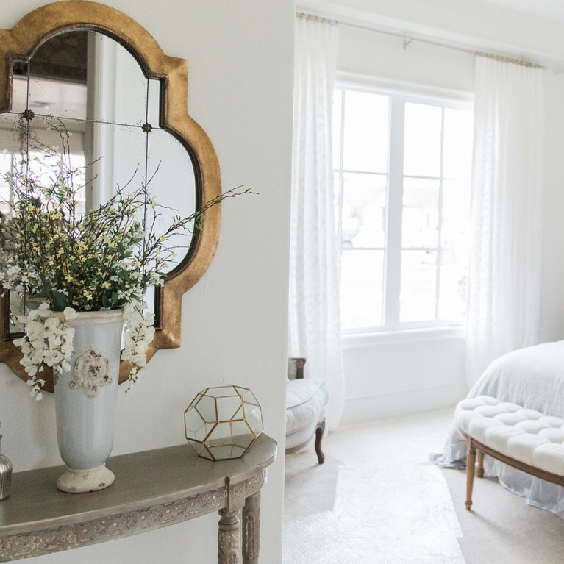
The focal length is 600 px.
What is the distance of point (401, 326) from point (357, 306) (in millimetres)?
448

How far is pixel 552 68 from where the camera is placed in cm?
504

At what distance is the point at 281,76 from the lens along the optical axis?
1.86 metres

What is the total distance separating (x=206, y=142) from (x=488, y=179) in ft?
11.6

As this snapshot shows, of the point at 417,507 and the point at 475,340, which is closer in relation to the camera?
the point at 417,507

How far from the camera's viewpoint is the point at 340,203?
14.5ft

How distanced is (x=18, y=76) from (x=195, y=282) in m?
0.70

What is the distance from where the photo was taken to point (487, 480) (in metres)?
3.40

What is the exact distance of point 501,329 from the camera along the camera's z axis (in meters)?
4.88

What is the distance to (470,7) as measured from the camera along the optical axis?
171 inches

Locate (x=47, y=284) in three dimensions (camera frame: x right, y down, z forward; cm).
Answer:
(-54, 1, 138)

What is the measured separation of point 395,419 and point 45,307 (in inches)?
142

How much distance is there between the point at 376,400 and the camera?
4531 mm

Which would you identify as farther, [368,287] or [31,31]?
[368,287]

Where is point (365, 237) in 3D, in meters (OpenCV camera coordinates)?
(0.63, -0.33, 4.57)

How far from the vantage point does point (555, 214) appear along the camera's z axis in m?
5.19

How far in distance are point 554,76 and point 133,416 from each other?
189 inches

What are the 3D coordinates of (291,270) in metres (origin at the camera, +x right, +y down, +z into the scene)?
(0.06, -0.08, 3.97)

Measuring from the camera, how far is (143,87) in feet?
5.42

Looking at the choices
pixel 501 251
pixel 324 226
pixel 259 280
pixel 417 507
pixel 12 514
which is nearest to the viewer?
pixel 12 514

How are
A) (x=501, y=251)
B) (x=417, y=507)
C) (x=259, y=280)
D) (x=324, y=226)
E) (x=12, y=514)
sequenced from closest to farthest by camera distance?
1. (x=12, y=514)
2. (x=259, y=280)
3. (x=417, y=507)
4. (x=324, y=226)
5. (x=501, y=251)

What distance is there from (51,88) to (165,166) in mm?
347

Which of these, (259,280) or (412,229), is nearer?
(259,280)
